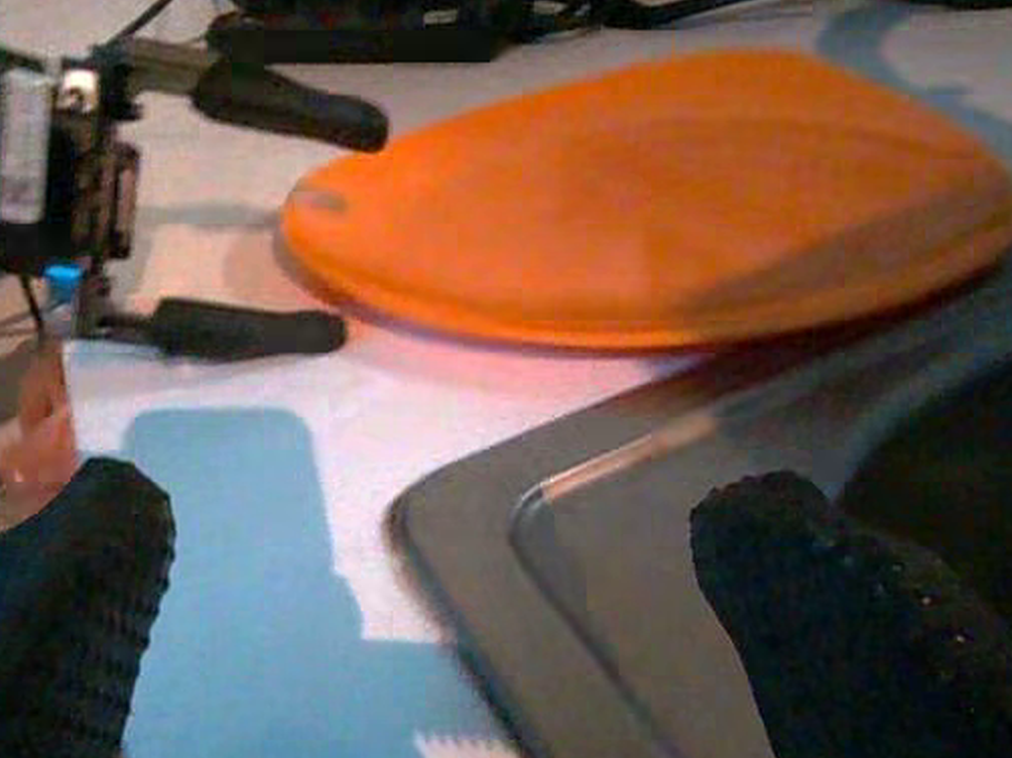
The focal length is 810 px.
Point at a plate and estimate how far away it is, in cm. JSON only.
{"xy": [656, 190], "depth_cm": 30.0}
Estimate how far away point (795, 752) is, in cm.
8.0
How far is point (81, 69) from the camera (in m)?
0.199
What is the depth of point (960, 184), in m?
0.247
